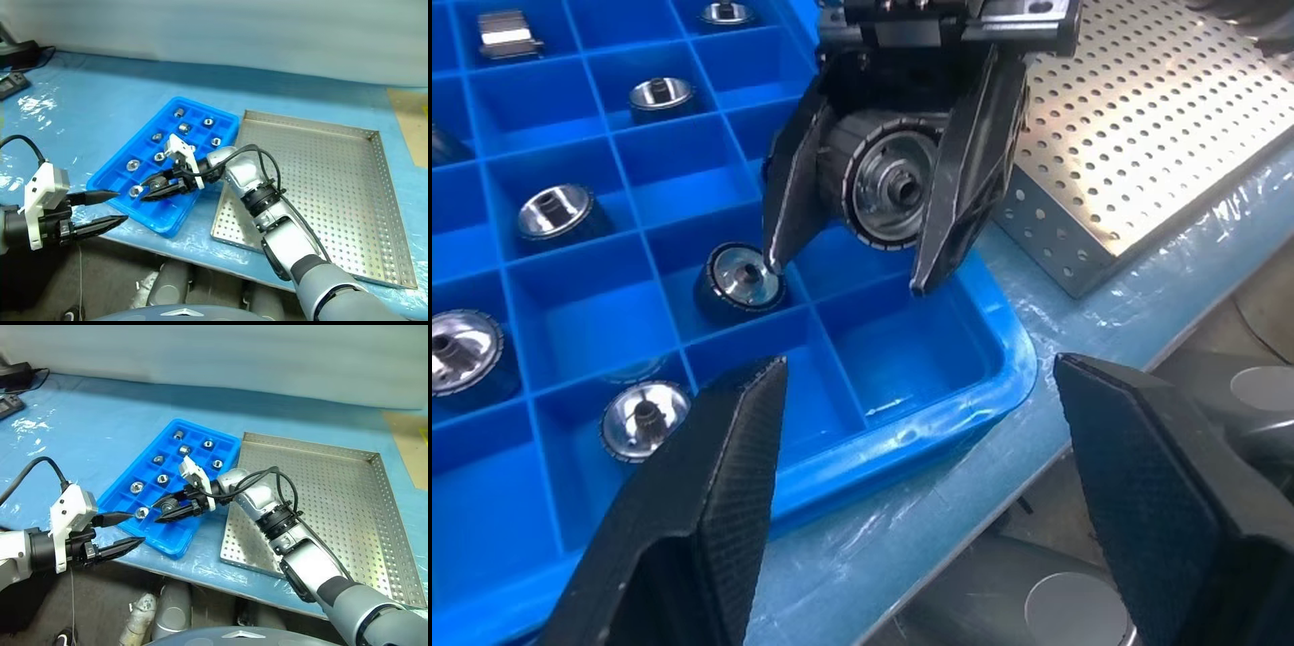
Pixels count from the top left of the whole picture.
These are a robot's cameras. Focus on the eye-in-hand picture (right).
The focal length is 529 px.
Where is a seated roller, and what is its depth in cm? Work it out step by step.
Pixel: (738, 279)
Endpoints: (709, 257), (759, 314)
Apparent size = √((759 − 709)² + (314 − 257)²) = 76 px
Actual size ≈ 3.1 cm
Depth = focal length × actual size ÷ apparent size = 529 × 3.1 ÷ 76 = 21.6 cm
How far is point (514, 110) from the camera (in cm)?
25.1
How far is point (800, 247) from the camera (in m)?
0.156
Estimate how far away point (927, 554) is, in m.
0.210
